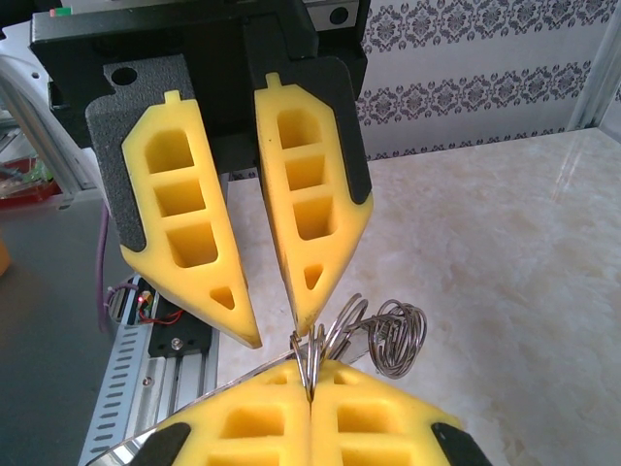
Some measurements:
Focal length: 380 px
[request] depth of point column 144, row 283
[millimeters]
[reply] Somewhere near 529 mm.
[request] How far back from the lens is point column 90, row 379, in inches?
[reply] The depth is 16.9 in.
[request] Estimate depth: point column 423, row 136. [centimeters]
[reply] Depth: 76.5 cm.
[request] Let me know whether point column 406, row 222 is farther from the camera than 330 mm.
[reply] Yes
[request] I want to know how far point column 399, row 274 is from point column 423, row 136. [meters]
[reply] Somewhere around 0.381 m.
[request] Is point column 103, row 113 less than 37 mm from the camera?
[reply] No
